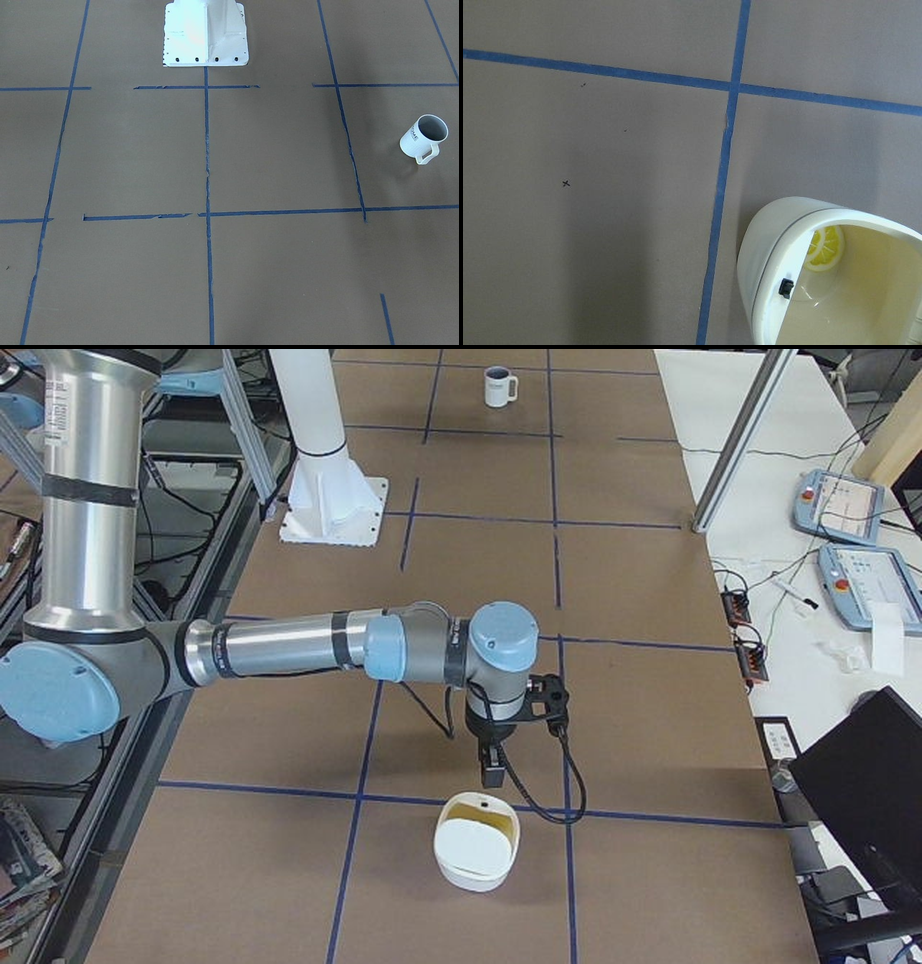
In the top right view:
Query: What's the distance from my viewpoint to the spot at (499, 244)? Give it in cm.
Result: 36.2 centimeters.
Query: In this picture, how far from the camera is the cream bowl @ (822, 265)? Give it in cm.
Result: 36.5 centimeters.
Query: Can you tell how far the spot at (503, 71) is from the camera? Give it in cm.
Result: 35.3 centimeters.
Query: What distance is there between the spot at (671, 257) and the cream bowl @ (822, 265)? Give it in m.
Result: 0.166 meters.
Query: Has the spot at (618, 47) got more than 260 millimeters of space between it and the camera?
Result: Yes.
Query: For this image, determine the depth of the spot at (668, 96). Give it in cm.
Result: 35.6 centimeters.
